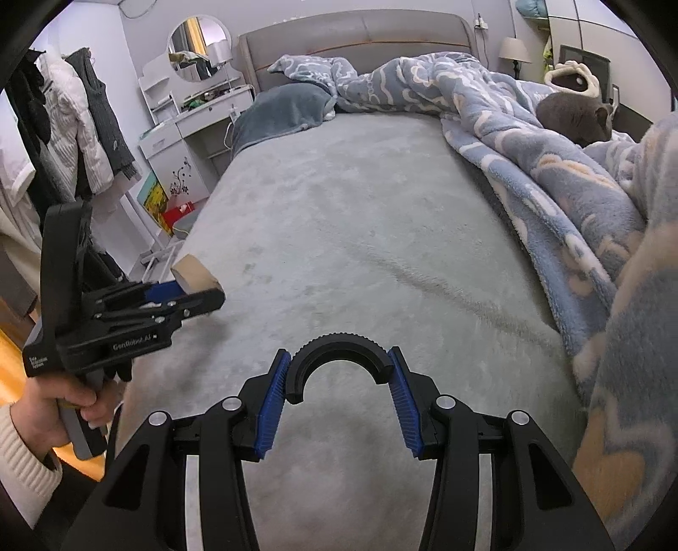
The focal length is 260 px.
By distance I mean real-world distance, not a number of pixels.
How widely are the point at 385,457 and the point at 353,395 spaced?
49 millimetres

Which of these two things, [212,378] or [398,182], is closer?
[212,378]

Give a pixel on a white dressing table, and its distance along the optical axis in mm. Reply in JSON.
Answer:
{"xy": [199, 123], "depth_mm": 1128}

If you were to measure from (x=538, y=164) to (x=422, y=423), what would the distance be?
0.311 m

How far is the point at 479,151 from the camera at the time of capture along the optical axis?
307 millimetres

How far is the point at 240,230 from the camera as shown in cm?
35.4

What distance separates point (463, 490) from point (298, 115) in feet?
3.221

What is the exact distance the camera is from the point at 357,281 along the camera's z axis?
23.9 centimetres

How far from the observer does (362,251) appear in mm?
266

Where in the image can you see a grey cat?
[572, 115]

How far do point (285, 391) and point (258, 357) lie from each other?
118 millimetres

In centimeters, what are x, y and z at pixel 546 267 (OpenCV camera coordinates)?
(17.9, -1.6, 17.2)

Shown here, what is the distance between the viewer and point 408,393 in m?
0.082

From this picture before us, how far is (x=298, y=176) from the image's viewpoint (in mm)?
445

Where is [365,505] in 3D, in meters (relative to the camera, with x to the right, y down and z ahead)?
(0.016, 0.131, 0.114)

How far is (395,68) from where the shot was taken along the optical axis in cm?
57.0

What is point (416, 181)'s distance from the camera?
0.351 m

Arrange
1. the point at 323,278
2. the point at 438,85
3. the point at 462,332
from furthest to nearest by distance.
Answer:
1. the point at 438,85
2. the point at 323,278
3. the point at 462,332

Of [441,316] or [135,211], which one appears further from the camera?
[135,211]
